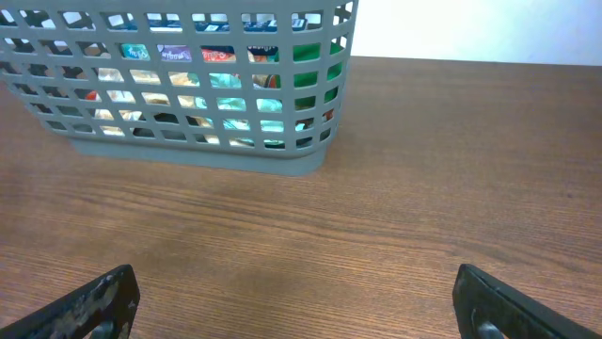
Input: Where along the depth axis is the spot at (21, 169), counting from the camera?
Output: 14.3 inches
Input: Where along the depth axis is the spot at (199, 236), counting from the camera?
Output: 11.2 inches
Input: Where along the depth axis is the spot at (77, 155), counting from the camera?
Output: 15.0 inches
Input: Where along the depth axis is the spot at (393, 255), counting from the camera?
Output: 10.3 inches
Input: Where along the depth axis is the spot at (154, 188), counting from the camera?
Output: 13.1 inches
